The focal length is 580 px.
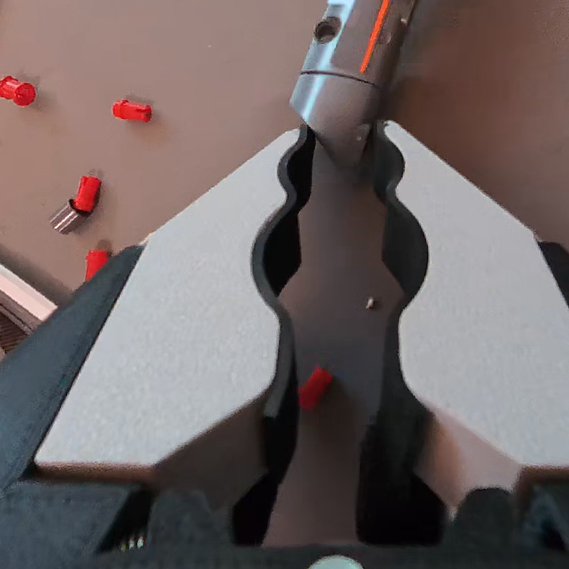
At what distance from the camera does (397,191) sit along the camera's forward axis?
0.103 m

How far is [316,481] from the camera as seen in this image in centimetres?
15.8

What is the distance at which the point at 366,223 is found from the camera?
152 millimetres

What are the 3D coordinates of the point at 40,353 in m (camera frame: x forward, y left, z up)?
(0.082, 0.031, -0.008)

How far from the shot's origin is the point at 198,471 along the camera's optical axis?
71mm

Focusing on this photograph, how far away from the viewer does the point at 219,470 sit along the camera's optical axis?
0.074 metres

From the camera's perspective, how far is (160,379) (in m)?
0.077

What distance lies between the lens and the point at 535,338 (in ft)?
0.253

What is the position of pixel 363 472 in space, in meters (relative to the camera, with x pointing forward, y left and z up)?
(0.154, -0.021, -0.045)

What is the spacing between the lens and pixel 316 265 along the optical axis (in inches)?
6.17

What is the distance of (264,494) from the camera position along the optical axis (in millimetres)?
161
